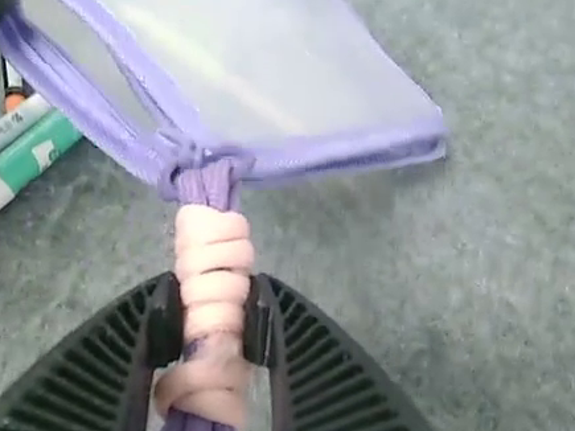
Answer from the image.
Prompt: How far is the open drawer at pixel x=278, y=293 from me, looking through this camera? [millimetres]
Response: I can't tell, because I don't see any open drawer.

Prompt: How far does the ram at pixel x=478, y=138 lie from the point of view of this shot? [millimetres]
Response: I'd need a view that shows the ram, and this one doesn't.

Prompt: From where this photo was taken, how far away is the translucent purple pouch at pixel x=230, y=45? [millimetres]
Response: 200 mm or so.

